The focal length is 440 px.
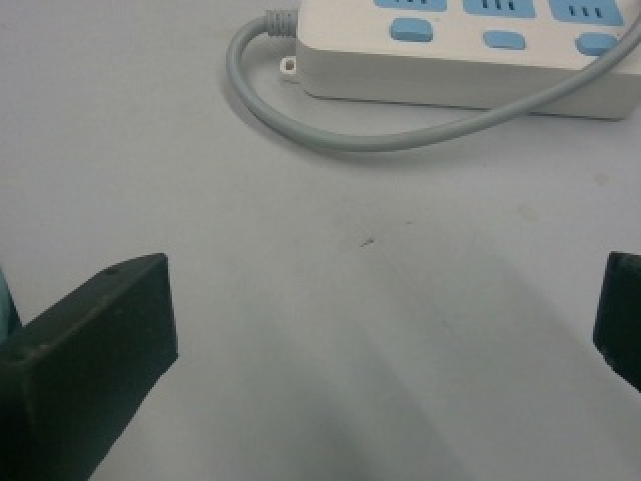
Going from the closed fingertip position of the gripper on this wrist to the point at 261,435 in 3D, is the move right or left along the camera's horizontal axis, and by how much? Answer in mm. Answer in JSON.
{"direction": "left", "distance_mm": 34}

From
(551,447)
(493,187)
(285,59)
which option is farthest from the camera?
(285,59)

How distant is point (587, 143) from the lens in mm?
196

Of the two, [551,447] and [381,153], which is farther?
[381,153]

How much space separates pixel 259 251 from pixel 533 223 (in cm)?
11.3

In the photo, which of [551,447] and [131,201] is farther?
[131,201]

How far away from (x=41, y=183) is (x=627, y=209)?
9.77 inches

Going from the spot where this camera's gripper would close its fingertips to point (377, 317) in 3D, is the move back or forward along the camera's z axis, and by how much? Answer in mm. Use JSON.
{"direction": "forward", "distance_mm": 45}

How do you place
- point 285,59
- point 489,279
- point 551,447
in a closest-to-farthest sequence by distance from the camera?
1. point 551,447
2. point 489,279
3. point 285,59

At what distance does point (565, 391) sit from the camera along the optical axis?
0.144 meters

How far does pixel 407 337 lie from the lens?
0.154m

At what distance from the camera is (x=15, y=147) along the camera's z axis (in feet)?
0.641

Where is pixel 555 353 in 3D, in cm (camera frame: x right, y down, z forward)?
(8.4, 4.0, 15.0)

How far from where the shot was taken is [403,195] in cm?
18.2

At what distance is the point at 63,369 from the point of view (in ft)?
0.209

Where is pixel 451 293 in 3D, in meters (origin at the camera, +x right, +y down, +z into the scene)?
(0.049, 0.020, 0.161)

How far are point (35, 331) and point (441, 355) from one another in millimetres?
123

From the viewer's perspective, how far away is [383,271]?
166 millimetres

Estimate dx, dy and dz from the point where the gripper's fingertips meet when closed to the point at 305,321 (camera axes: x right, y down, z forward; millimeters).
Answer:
(-21, 21, 45)

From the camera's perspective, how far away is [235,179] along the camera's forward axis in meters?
0.186

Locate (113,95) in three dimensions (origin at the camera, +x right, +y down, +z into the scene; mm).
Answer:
(-98, -69, 210)

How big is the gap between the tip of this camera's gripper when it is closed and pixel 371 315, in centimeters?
5.0

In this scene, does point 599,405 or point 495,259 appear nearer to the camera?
point 599,405

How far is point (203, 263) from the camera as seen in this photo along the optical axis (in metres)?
0.168

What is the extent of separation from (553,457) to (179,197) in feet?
0.544

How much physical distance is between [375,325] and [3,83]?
208mm

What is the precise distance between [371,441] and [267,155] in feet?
0.400
